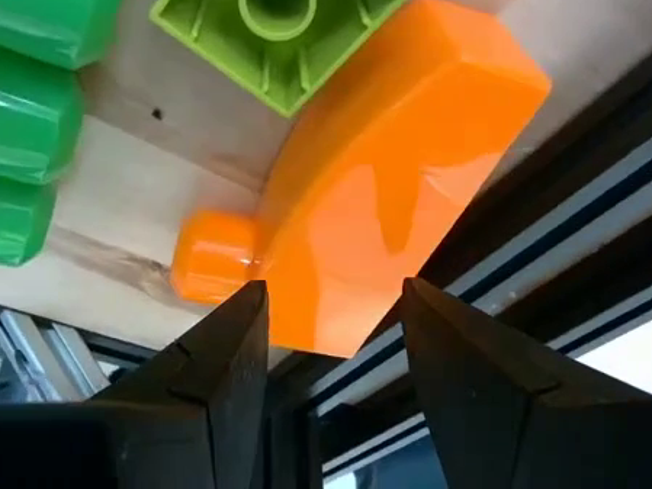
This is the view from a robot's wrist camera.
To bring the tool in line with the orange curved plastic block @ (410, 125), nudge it right.
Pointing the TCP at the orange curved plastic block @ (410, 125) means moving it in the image up.
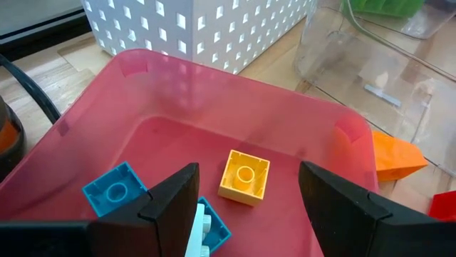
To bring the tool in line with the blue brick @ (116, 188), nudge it left.
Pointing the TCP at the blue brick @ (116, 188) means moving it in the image down.
